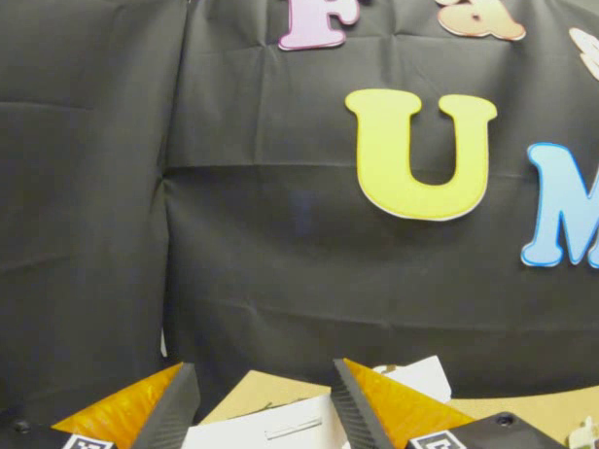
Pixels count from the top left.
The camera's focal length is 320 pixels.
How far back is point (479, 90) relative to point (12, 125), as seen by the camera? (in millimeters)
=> Around 170 mm, I think.
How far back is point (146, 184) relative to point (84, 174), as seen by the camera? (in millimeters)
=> Around 190 mm, I think.
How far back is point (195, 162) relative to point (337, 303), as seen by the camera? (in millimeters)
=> Around 110 mm, I think.
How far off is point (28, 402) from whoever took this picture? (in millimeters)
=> Somewhere near 410 mm.
